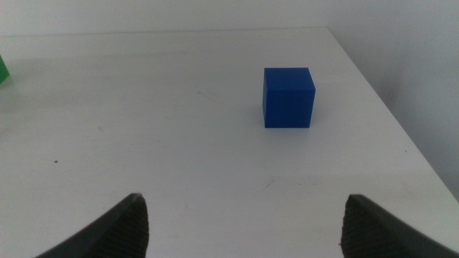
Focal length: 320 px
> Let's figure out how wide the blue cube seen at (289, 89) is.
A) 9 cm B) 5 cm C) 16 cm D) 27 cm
B) 5 cm
